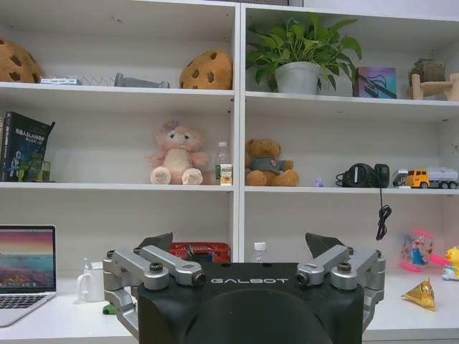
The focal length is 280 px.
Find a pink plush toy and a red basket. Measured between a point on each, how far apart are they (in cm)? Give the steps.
Pink plush toy: pixel (177, 164), depth: about 107.3 cm
Red basket: pixel (220, 250), depth: about 102.0 cm
Offset across the image: about 35.6 cm
Depth offset = 107.3 - 102.0 = 5.3 cm
Distance = sqrt(offset across the image^2 + depth offset^2) = sqrt(35.6^2 + 5.3^2) = 36.0 cm
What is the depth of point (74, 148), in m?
1.18
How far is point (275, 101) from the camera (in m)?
1.08
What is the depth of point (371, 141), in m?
1.32
